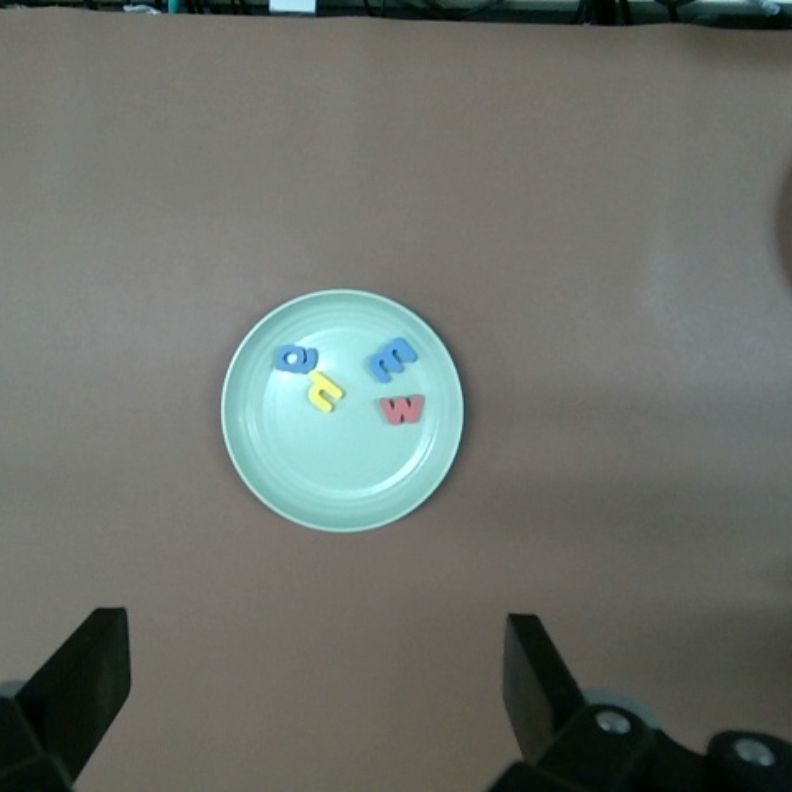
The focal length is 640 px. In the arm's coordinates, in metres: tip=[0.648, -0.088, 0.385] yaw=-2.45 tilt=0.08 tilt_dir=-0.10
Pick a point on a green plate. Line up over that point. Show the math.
Green plate: pixel (344, 469)
Going straight down, the gripper lands at: (371, 460)
Error right in the picture ≈ -0.023 m
Error up in the picture ≈ -0.008 m
Picture right, in the arm's axes = (cos(yaw), sin(yaw)) = (cos(-2.45), sin(-2.45)) = (-0.770, -0.638)
Picture up, in the arm's axes = (-sin(yaw), cos(yaw)) = (0.638, -0.770)
Move = error right * picture right + error up * picture up = -0.023 * (-0.770, -0.638) + (-0.008) * (0.638, -0.770) = (0.013, 0.021) m
Target = tip + move = (0.648, -0.088) + (0.013, 0.021) = (0.661, -0.067) m
Distance to move = sqrt(0.013^2 + 0.021^2) = 0.025 m
Lined up already (within 0.02 m)? 0.025 >= 0.02, so no
